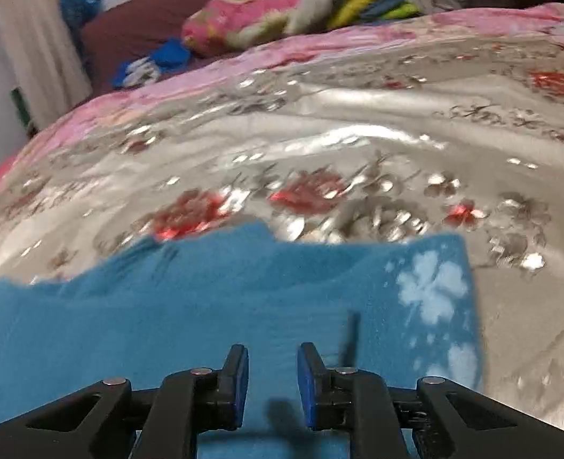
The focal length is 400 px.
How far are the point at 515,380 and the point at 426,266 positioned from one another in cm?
8.6

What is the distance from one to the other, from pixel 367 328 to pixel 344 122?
0.326 m

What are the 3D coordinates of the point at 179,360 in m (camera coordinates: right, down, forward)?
(-0.059, 0.075, 0.216)

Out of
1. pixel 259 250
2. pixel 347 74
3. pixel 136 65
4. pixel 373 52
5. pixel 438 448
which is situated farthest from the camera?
pixel 136 65

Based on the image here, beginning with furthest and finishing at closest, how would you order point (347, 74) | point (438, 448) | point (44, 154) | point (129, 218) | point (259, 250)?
point (44, 154), point (347, 74), point (129, 218), point (259, 250), point (438, 448)

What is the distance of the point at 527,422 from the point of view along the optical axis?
2.37 inches

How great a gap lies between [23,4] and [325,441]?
97.96 inches

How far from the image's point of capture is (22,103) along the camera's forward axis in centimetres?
197.5

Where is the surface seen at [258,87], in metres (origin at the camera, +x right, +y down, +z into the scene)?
(-0.039, -0.245, 0.660)

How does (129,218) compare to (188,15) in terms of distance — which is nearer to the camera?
(129,218)

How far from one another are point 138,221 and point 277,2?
132.0cm

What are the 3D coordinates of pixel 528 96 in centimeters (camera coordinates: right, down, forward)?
(33.9, -18.8, 45.3)

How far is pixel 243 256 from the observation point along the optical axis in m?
0.308

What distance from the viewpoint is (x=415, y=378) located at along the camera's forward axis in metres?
0.172

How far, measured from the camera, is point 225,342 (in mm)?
222

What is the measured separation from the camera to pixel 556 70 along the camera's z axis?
19.64 inches

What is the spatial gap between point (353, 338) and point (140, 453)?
0.161 m

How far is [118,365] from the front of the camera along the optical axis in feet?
0.738

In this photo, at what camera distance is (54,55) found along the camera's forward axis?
1821mm

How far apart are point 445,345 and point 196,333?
0.475 feet

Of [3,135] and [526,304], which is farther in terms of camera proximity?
[3,135]

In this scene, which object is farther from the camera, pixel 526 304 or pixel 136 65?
pixel 136 65

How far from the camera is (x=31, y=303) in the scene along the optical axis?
0.299 meters
